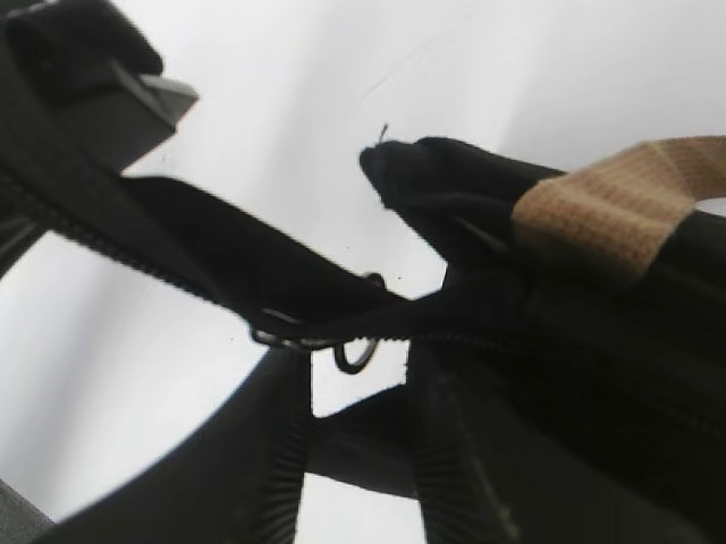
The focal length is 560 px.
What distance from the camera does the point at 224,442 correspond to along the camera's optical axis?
0.246ft

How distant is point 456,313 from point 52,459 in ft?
1.290

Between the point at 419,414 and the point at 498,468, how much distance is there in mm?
33

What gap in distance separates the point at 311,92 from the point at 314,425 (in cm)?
25.9

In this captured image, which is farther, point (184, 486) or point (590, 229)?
point (590, 229)

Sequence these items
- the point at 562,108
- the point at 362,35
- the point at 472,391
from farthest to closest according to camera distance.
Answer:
1. the point at 362,35
2. the point at 562,108
3. the point at 472,391

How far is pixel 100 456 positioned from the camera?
0.377 meters

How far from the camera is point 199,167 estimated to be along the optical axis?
1.197 feet

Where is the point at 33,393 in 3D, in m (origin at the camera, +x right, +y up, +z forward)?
(-0.240, -0.103, 0.406)

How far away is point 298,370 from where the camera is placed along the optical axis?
3.84 inches

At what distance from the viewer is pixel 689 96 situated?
0.255 meters

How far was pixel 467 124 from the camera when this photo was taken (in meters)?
0.296

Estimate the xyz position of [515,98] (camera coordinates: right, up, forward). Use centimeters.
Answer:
(7.7, 7.9, 28.7)

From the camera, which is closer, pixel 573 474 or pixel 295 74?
pixel 573 474

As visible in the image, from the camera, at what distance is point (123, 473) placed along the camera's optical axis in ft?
1.210

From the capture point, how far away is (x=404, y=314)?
0.357 feet

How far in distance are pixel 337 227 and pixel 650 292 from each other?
0.228 meters

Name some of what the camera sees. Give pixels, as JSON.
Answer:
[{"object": "zipper", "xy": [329, 329]}]
